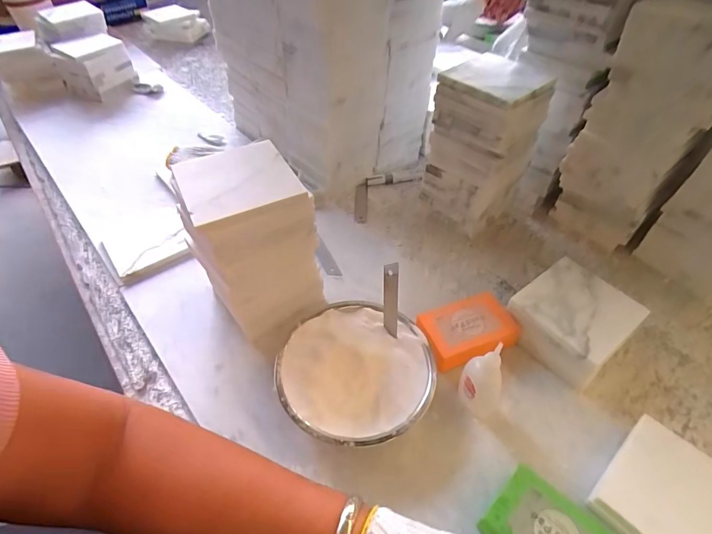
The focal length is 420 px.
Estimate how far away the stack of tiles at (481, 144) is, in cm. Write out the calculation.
Edges: (522, 63), (462, 229)
Actual span ≈ 23.7 cm
Span in the image = sqrt((522 - 462)^2 + (229 - 63)^2) = 177 px
Distance from the camera = focal length * actual span / span in the image = 420 * 23.7 / 177 = 56.2 cm
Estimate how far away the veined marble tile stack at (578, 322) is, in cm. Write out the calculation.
Edges: (529, 283), (612, 355)
Actual span ≈ 12.0 cm
Span in the image = sqrt((612 - 529)^2 + (355 - 283)^2) = 110 px
Distance from the camera = focal length * actual span / span in the image = 420 * 12.0 / 110 = 45.8 cm
